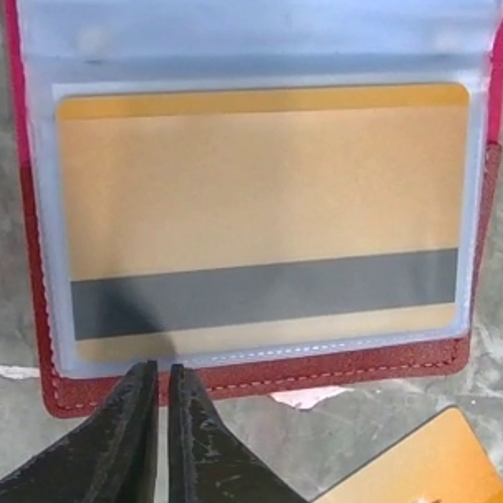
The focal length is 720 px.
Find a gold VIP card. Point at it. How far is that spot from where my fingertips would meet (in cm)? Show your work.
Where the fingertips would meet: at (163, 381), depth ≈ 14.9 cm
Gold VIP card: at (265, 201), depth ≈ 15.0 cm
Ahead = object depth - fingertip depth = 15.0 - 14.9 = 0.1 cm
Right of the fingertips ≈ 2.1 cm
Down from the fingertips ≈ -3.8 cm
Distance = sqrt(ahead^2 + right^2 + down^2) = sqrt(0.1^2 + 2.1^2 + (-3.8)^2) = 4.3 cm
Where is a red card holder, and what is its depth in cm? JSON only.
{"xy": [435, 358], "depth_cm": 17.5}
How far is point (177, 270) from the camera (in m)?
0.152
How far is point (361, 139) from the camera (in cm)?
14.8
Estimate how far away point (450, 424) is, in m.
0.193
